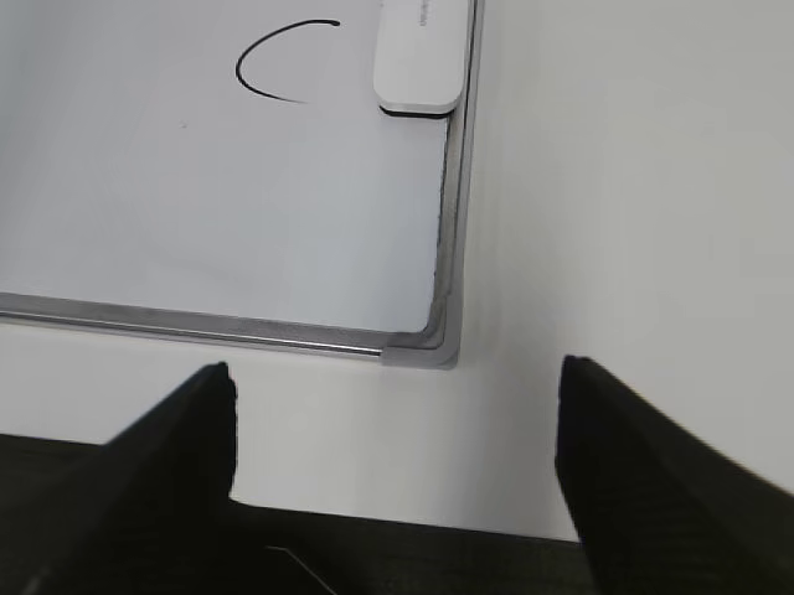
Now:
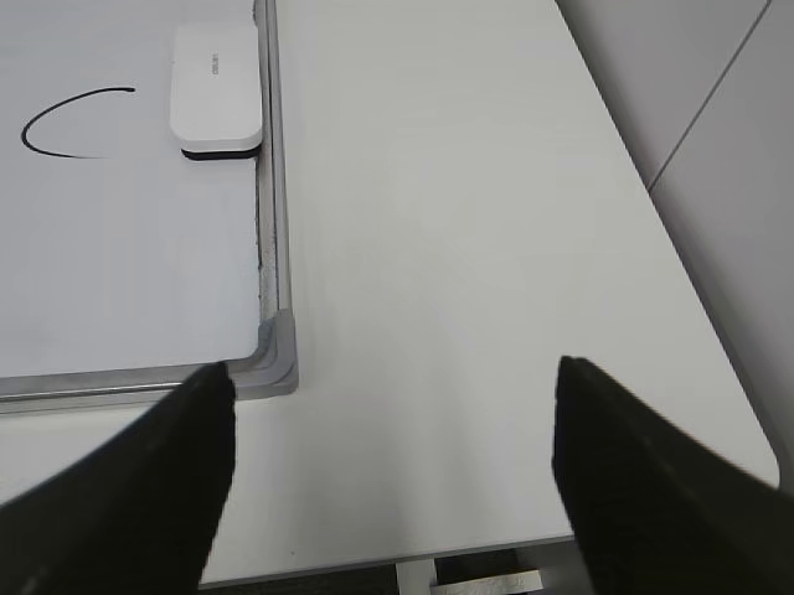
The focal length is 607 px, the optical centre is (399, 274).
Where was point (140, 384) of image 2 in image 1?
[328, 343]
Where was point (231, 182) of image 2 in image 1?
[421, 144]
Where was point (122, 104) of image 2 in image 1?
[327, 40]
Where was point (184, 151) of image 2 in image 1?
[381, 108]
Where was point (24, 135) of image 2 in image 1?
[238, 67]
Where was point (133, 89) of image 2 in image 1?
[338, 23]
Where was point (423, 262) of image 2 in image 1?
[596, 257]
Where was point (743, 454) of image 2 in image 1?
out of view
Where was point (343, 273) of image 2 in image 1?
[514, 257]
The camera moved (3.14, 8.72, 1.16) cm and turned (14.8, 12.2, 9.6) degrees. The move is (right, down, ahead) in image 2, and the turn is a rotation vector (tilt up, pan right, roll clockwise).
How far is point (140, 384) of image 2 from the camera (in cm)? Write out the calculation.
In image 1: (328, 343)
Lens distortion: small
Corrected for the turn = (328, 343) rotated by (-14.8, -12.2, -9.6) degrees = (210, 543)
Parallax in y = 543 − 384 = 159 px
Pixels from centre = 543 − 274 = 269 px
Depth = (focal length × move down − pixels from centre × move ahead) / parallax = (607 × 8.72 − 269 × 1.16) / 159 = (5293.04 − 312.04) / 159 = 4981 / 159 = 31.3 cm
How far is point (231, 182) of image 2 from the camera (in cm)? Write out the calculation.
In image 1: (421, 144)
Lens distortion: small
Corrected for the turn = (421, 144) rotated by (-14.8, -12.2, -9.6) degrees = (282, 311)
Parallax in y = 311 − 182 = 129 px
Pixels from centre = 311 − 274 = 37 px
Depth = (focal length × move down − pixels from centre × move ahead) / parallax = (607 × 8.72 − 37 × 1.16) / 129 = (5293.04 − 42.92) / 129 = 5250.12 / 129 = 40.7 cm
